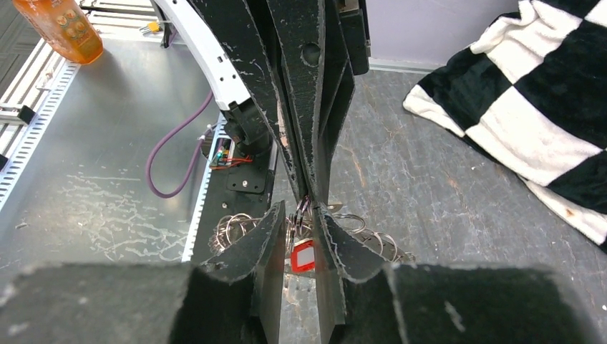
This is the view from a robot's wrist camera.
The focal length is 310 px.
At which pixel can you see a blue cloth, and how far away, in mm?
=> No blue cloth in view, so I can't say.
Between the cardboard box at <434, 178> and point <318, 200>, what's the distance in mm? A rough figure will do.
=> I can't tell, because I don't see any cardboard box.
